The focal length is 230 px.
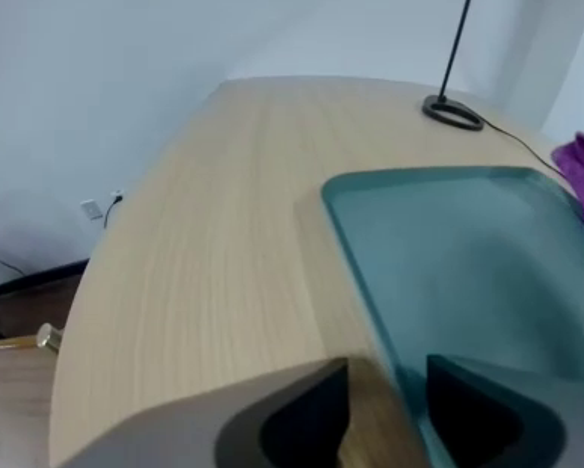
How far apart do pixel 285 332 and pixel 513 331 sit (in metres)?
0.137

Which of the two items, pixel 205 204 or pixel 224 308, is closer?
pixel 224 308

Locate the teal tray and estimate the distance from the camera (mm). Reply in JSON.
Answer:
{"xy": [486, 270], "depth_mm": 117}

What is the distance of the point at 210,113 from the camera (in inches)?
13.88

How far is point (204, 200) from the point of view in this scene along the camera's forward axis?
0.623ft

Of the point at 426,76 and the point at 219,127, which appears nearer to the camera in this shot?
the point at 219,127

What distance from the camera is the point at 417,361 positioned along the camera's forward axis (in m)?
0.101

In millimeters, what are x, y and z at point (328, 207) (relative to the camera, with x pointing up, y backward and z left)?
(21, -174, -27)

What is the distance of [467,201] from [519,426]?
205 mm

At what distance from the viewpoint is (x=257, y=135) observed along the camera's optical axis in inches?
11.00

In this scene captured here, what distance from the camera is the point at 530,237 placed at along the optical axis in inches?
5.13

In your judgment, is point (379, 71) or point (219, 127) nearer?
point (219, 127)

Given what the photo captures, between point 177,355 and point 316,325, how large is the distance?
0.070 metres

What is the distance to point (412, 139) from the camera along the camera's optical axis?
28.2 cm

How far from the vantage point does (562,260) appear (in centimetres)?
10.9

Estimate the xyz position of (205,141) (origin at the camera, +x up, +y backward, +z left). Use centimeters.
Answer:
(10.8, -27.3, 10.5)

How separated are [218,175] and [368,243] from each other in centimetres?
14.9

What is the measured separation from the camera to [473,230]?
0.147 m
